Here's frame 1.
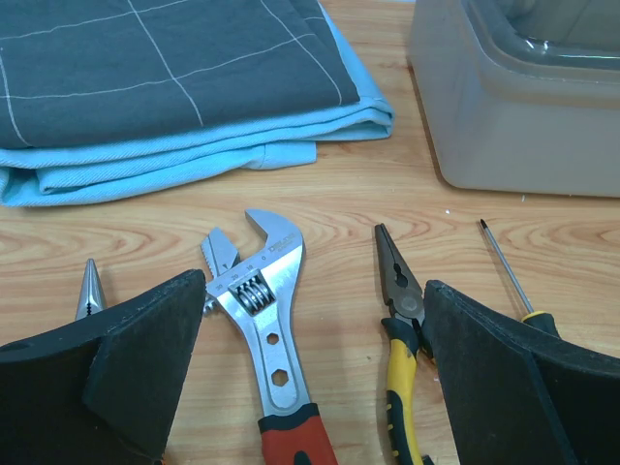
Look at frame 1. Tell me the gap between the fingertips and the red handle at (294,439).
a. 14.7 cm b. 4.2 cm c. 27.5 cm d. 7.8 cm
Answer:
d
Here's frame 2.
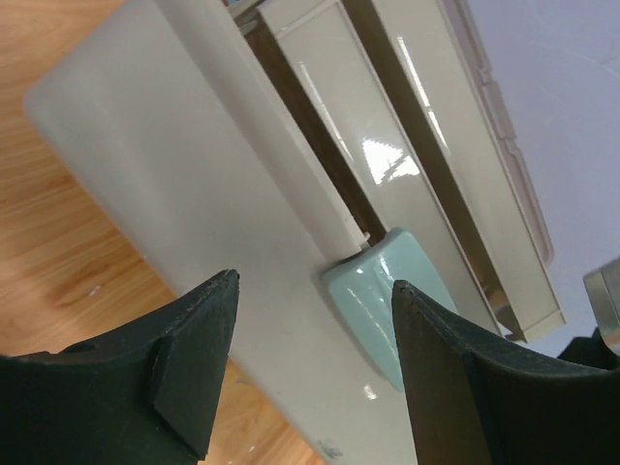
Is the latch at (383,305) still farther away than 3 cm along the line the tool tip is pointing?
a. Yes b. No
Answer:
b
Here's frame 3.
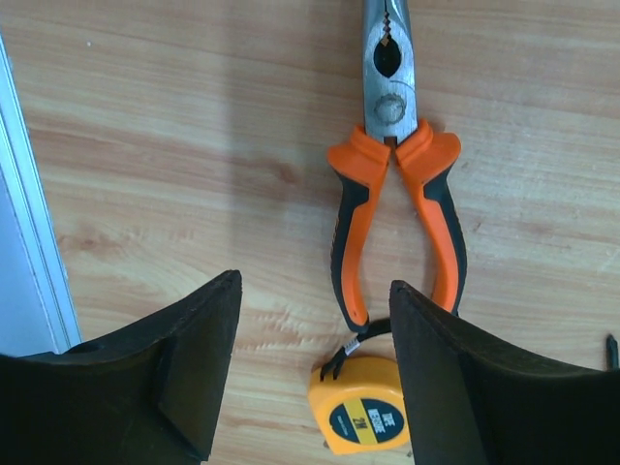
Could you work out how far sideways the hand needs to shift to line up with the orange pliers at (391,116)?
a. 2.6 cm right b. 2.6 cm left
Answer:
a
